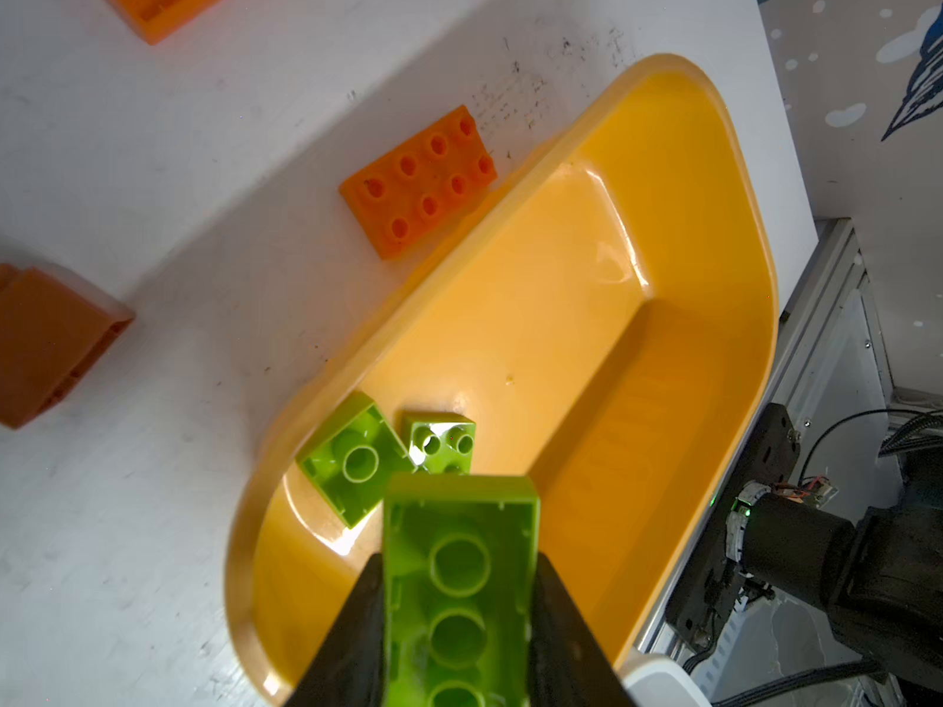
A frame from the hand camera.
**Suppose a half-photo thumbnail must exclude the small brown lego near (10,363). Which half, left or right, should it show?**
right

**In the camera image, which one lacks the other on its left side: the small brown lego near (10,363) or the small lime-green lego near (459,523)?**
the small brown lego

